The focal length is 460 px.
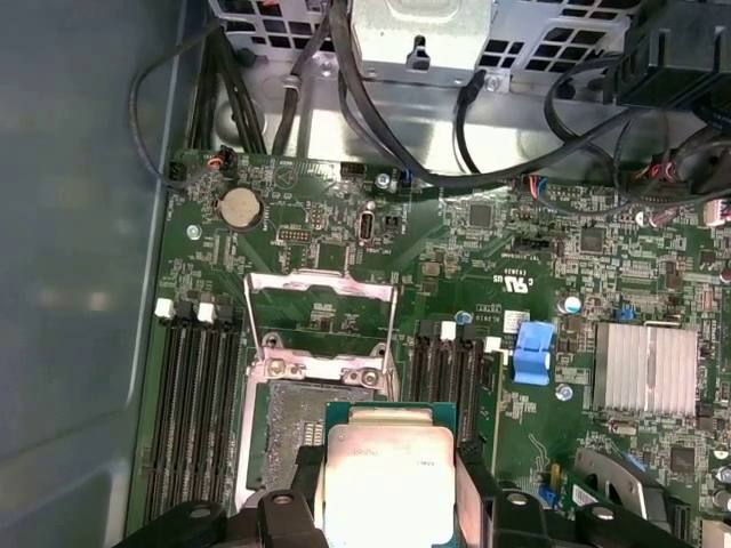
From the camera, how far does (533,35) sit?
0.709ft

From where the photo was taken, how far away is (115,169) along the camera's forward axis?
0.621ft

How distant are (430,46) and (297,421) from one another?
17.4 centimetres

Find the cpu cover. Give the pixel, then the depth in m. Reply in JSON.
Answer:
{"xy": [322, 280], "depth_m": 0.228}

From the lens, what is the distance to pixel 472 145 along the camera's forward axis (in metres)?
0.25

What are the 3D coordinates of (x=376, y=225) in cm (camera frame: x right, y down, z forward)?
(0.7, -2.7, 23.4)

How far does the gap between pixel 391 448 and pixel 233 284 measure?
0.406 feet

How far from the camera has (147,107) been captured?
20.9 centimetres

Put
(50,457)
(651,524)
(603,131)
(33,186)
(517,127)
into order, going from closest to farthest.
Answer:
(651,524)
(33,186)
(50,457)
(603,131)
(517,127)

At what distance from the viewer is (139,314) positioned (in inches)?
8.76

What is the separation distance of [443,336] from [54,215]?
162 mm

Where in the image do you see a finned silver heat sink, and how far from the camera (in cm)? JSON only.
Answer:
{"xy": [644, 364], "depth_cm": 21.6}

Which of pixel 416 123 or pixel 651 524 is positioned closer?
pixel 651 524

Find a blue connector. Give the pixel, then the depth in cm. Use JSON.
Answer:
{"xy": [533, 348], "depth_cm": 22.5}

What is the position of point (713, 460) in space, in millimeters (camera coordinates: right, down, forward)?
(173, 90, 222)

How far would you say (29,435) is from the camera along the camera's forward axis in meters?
0.15

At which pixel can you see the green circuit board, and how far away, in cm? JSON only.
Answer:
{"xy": [343, 228], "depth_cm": 23.3}

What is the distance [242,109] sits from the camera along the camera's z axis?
0.25 metres

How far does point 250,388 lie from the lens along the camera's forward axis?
224 mm

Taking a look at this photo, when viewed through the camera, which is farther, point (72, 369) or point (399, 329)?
point (399, 329)

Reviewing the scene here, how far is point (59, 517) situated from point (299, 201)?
17.1 centimetres
